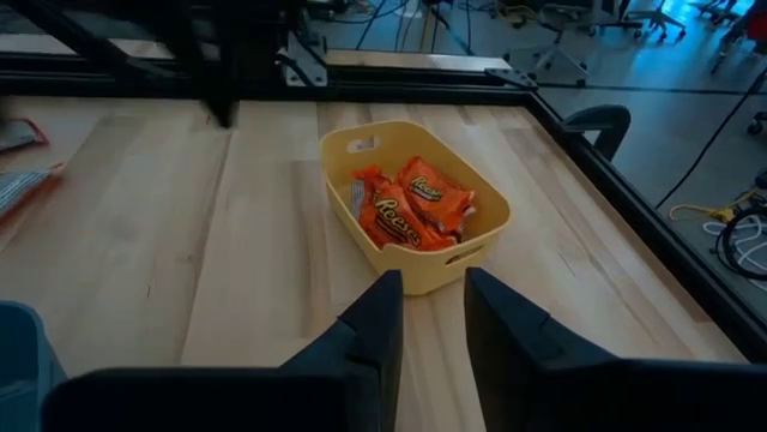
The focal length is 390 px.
Lining up the fingers on the teal bin at (x=28, y=378) means moving them 205 millimeters left and 99 millimeters down.
With respect to the gripper tips, the lateral displacement of the yellow bin at (x=381, y=143) is 16 millimeters left.
The axial distance from the jaws to the teal bin at (x=28, y=378) is 70 millimeters.
Measured along the approach axis, the fingertips are short of the yellow bin at (x=381, y=143) by 262 millimeters.
